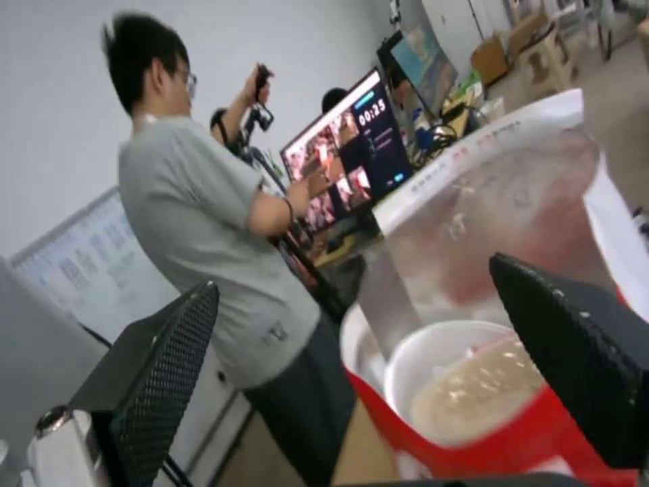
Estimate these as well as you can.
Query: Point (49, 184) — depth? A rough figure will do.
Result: 207 cm
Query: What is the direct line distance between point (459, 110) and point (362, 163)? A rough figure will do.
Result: 79 cm
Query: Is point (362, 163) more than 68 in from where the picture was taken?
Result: No
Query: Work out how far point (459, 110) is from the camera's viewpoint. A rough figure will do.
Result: 178 cm
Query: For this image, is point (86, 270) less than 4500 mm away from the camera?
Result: Yes
